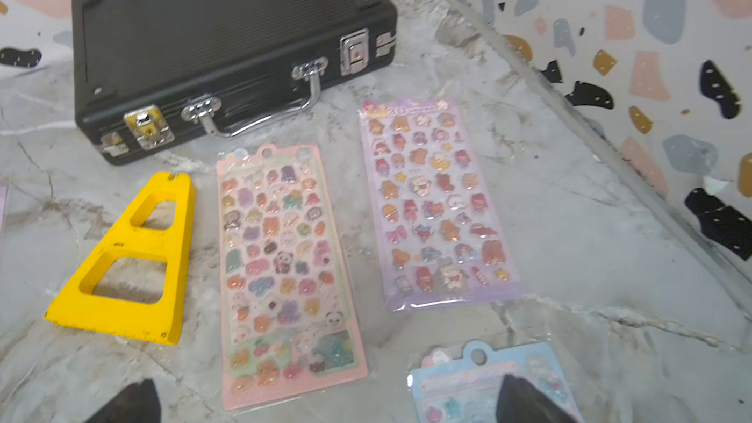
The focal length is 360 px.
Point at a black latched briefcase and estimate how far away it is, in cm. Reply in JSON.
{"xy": [212, 43], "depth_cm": 32.7}
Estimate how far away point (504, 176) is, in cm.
30.4
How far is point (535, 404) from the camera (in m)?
0.08
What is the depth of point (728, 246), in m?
0.30
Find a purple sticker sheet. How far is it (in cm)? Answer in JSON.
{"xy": [445, 258], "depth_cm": 27.0}
